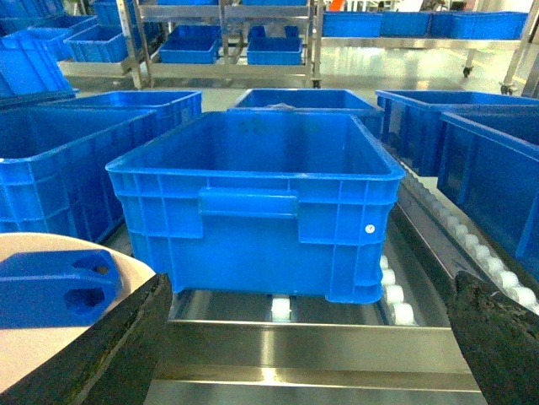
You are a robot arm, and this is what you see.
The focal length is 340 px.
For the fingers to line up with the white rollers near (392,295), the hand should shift 14 cm to the right.
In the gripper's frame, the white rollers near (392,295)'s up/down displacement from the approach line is 24 cm down.
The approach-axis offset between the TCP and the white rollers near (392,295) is 24 cm.
